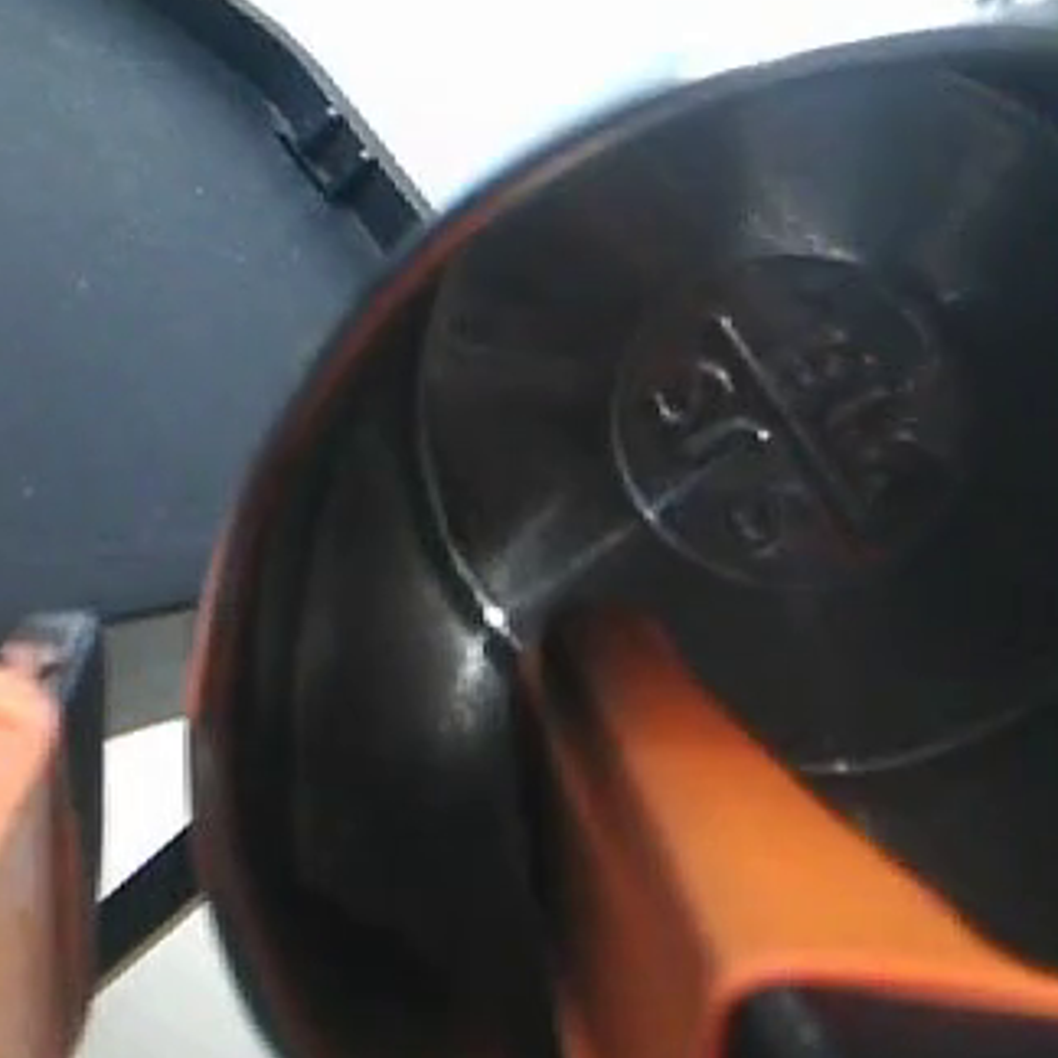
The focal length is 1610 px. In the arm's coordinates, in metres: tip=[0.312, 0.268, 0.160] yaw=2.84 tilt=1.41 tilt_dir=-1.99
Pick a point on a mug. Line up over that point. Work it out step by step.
Mug: pixel (801, 403)
Spot straight below the gripper: (330, 731)
Gap right in the image ~ 0.020 m
Gap up in the image ~ 0.021 m
Image right, in the arm's axes = (cos(yaw), sin(yaw)) = (cos(2.84), sin(2.84)) = (-0.955, 0.297)
Image up, in the arm's axes = (-sin(yaw), cos(yaw)) = (-0.297, -0.955)
Move = gap right * image right + gap up * image up = 0.020 * (-0.955, 0.297) + 0.021 * (-0.297, -0.955) = (-0.025, -0.014) m
New position = tip + move = (0.312, 0.268) + (-0.025, -0.014) = (0.287, 0.254) m
Length of the move = sqrt((-0.025)**2 + (-0.014)**2) = 0.029 m
Lined up already (within 0.02 m)? 0.029 >= 0.02, so no
